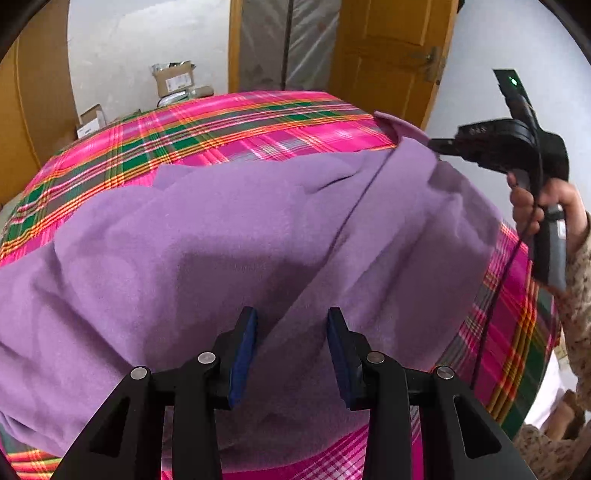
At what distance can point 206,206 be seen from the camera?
0.137 m

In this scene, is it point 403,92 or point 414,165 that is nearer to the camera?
point 414,165

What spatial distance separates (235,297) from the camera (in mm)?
121

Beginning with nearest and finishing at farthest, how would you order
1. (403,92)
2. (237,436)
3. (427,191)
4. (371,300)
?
(237,436)
(371,300)
(427,191)
(403,92)

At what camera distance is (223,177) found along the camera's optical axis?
0.151m

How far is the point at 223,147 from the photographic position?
279 millimetres

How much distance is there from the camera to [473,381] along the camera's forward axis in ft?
0.345

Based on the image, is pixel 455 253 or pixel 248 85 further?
pixel 248 85

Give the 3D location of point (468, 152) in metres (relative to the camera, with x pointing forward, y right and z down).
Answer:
(0.206, 0.204, -0.107)

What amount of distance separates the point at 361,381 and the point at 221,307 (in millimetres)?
82

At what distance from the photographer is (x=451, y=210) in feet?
0.733

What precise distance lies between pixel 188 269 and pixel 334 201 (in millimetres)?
121

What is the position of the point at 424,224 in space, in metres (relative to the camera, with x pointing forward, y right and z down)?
(0.200, 0.124, -0.016)

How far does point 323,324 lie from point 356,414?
0.177 feet

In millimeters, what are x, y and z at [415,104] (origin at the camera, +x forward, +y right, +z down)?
(886, 578, -664)

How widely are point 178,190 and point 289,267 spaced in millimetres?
88

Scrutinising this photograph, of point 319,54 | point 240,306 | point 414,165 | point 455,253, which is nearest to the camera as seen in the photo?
point 240,306

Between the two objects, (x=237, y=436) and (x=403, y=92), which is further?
(x=403, y=92)

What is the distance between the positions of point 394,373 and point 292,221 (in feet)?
0.362

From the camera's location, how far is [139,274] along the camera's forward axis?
10.9 cm

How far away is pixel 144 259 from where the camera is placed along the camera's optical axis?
0.372ft

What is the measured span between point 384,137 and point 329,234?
301mm

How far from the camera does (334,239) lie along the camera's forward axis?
0.160 meters
